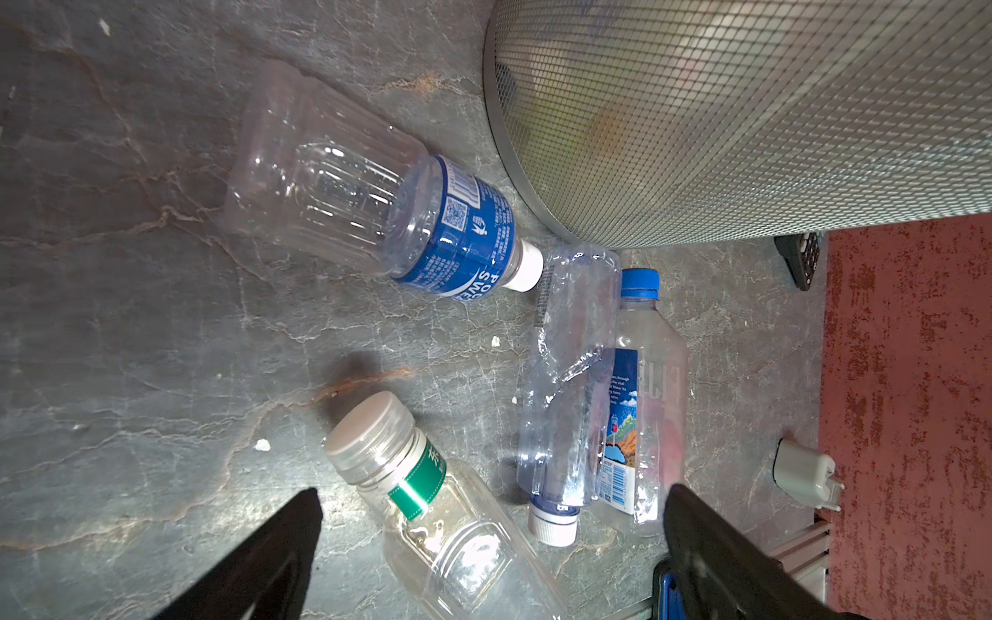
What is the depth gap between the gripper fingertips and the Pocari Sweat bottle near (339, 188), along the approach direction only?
Approximately 2.8 inches

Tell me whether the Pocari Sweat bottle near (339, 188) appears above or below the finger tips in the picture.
Above

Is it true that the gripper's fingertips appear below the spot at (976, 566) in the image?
No

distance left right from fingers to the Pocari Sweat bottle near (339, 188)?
Left: 2.2 inches

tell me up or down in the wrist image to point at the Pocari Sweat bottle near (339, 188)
Up

